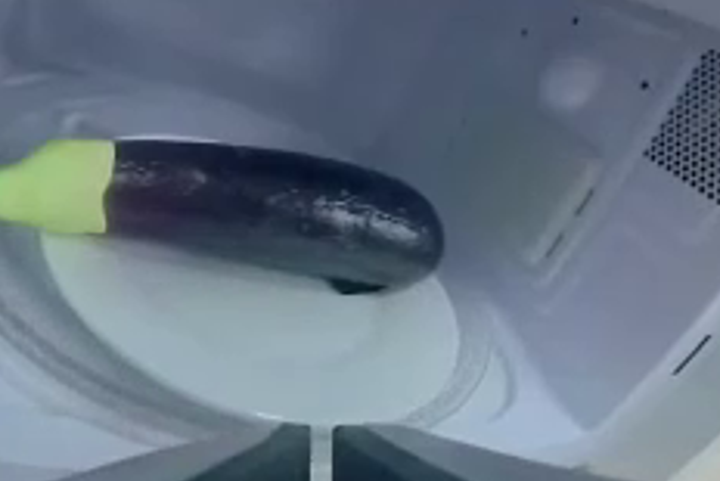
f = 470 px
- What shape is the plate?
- The plate is round.
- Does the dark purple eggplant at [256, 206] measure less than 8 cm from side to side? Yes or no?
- Yes
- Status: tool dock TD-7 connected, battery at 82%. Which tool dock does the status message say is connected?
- TD-7
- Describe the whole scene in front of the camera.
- A dark purple eggplant with a light green stem end lies on a white plate inside what looks like a microwave. The interior is pale and has a patch of small round holes on the wall at the right. The tips of a gripper show at the bottom edge of the view.
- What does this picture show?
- It shows an eggplant resting on a white plate inside what appears to be a microwave, seen from just behind a gripper.
